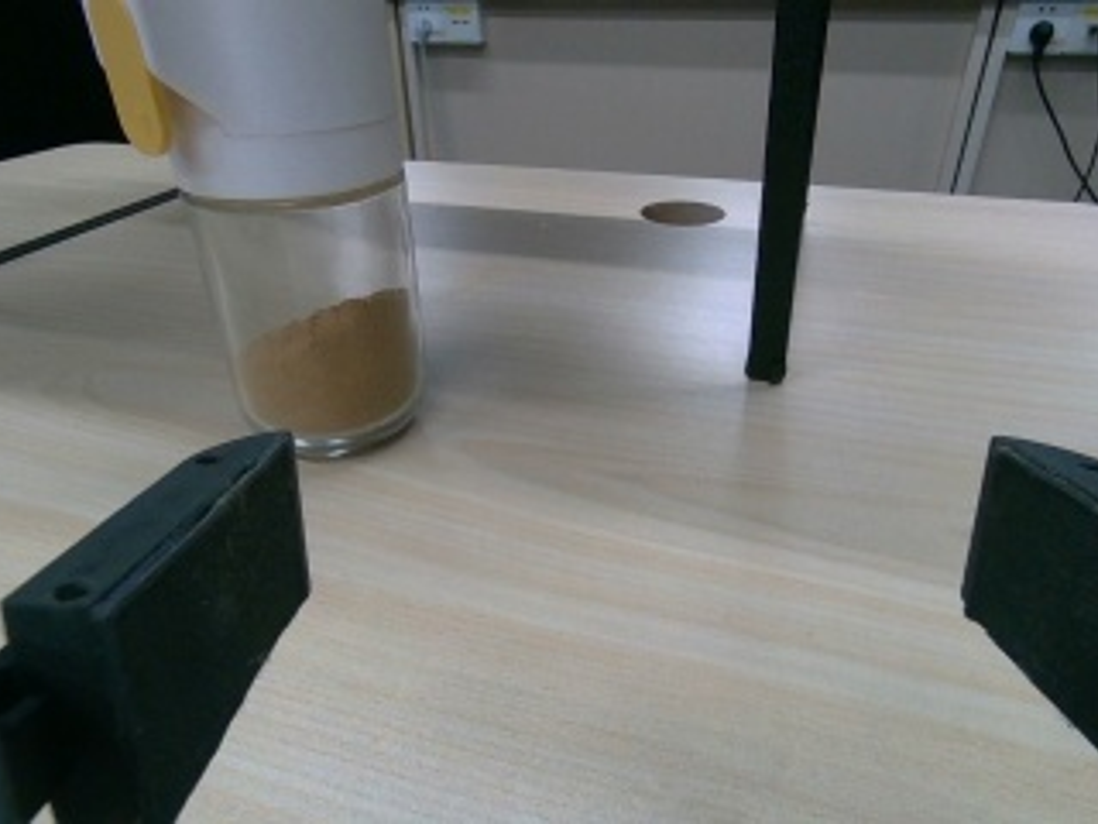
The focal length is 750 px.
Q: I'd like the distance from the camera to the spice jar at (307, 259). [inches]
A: 9.0 inches.
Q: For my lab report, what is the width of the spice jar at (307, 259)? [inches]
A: 2.5 inches.
